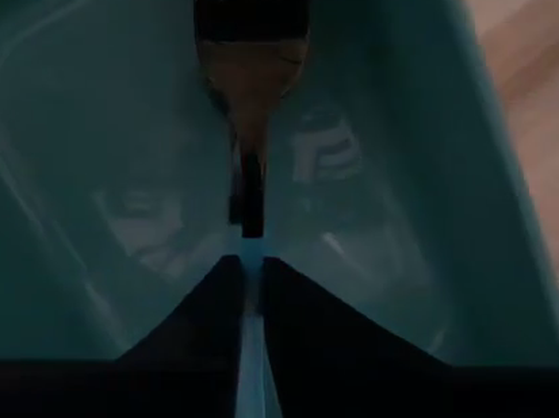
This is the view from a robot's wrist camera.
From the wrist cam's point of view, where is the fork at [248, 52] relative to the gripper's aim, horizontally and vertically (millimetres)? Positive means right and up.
[-3, +54]
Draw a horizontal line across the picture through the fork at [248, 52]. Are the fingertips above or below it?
below
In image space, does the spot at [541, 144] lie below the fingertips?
no
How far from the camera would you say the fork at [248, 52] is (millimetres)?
102
